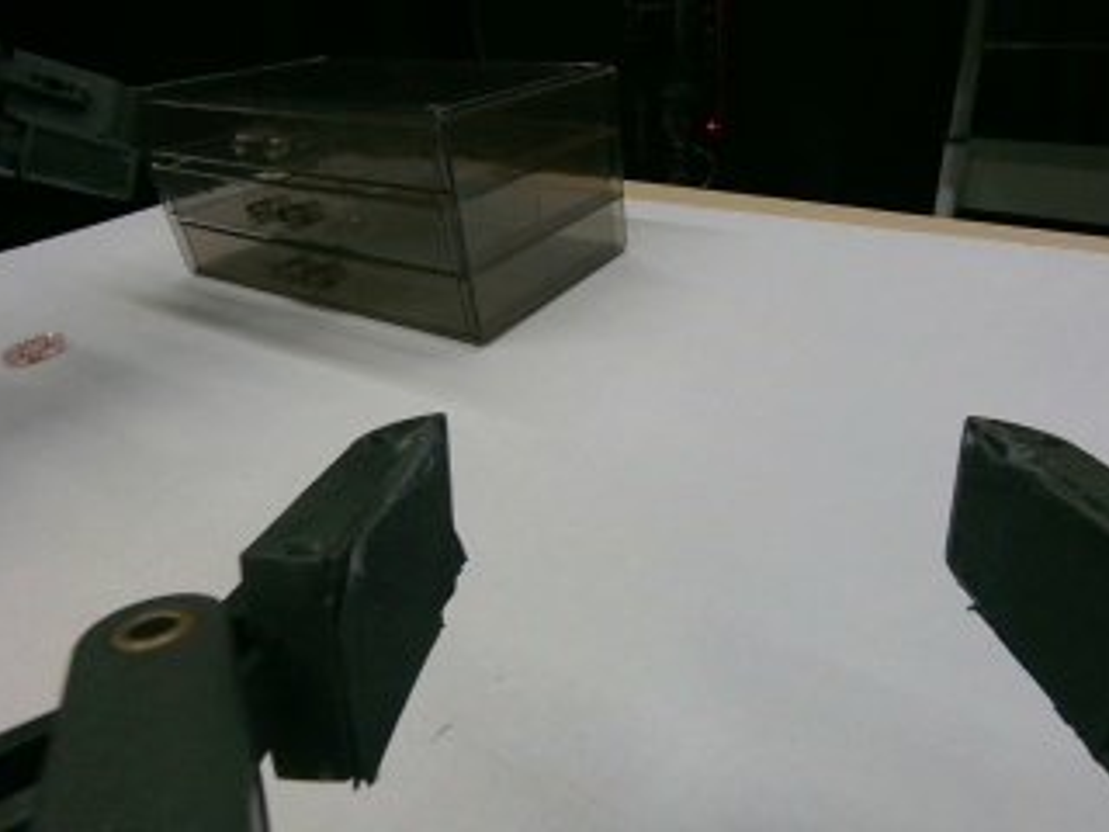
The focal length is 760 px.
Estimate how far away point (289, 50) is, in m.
0.990
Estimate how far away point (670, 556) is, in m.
0.229
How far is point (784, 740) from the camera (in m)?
0.175
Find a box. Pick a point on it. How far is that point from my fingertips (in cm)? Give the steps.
Where the fingertips would meet: at (696, 459), depth ~ 11.2 cm
Box: at (389, 188), depth ~ 32.9 cm
Ahead = object depth - fingertip depth = 32.9 - 11.2 = 21.7 cm
Right of the fingertips ~ -11.7 cm
Down from the fingertips ~ -10.6 cm
Total distance = sqrt(ahead**2 + right**2 + down**2) = sqrt(21.7**2 + (-11.7)**2 + (-10.6)**2) = 26.8 cm
